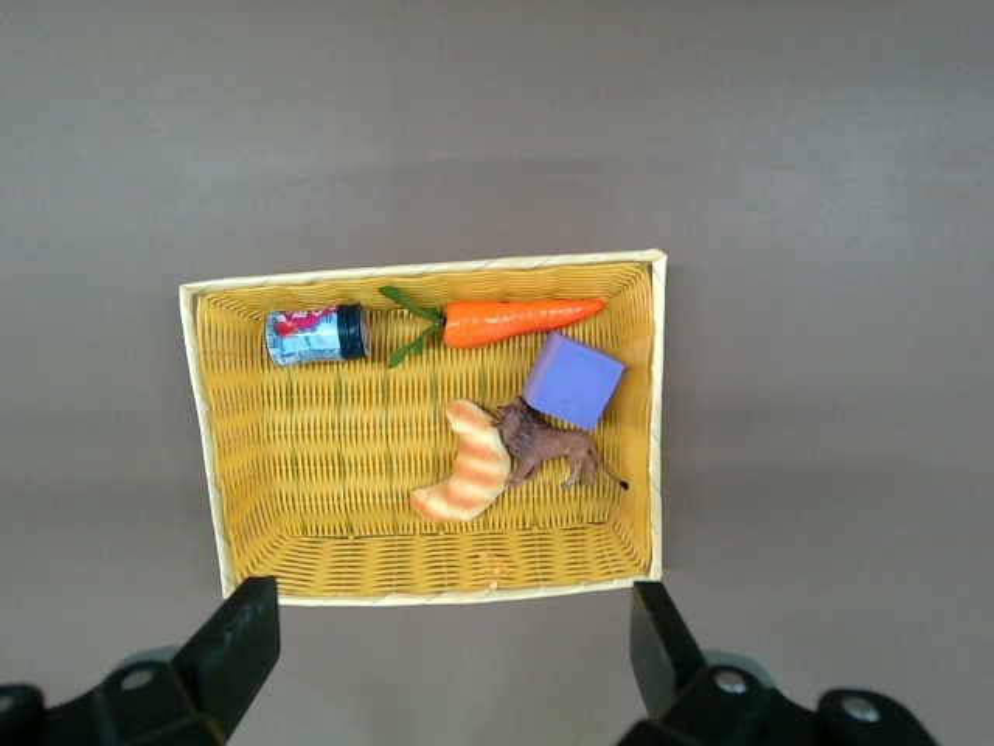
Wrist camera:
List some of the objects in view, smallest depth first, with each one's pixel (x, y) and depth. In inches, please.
blue cylindrical container: [330, 333]; 19.4 in
purple block: [570, 381]; 19.4 in
orange carrot: [469, 324]; 19.9 in
brown lion figurine: [524, 432]; 20.9 in
croissant: [482, 465]; 21.1 in
yellow wicker basket: [311, 471]; 22.3 in

